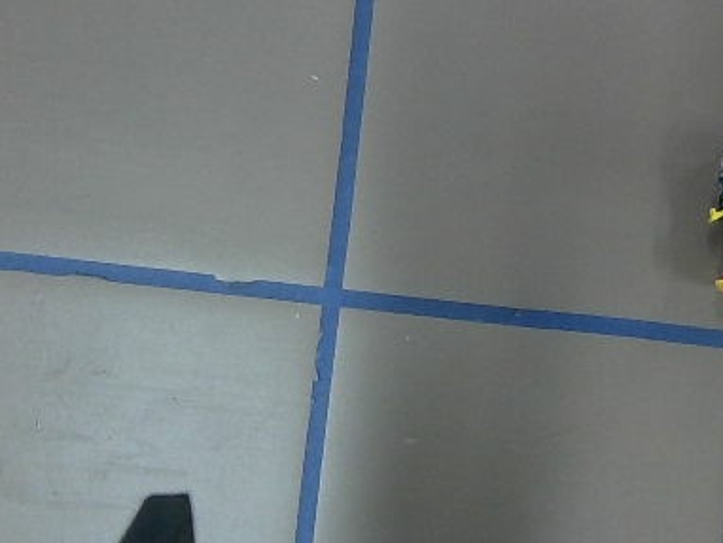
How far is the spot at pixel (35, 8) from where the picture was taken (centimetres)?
I'd estimate 47.7 cm.

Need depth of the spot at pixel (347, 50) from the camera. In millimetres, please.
Its depth is about 473 mm.

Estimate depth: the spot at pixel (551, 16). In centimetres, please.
47.1 cm or so.

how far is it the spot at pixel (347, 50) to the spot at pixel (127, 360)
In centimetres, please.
About 20.3 cm apart.

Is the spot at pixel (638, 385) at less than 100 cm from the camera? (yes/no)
Yes

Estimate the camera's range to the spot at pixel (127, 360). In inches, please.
Its depth is about 18.9 in.

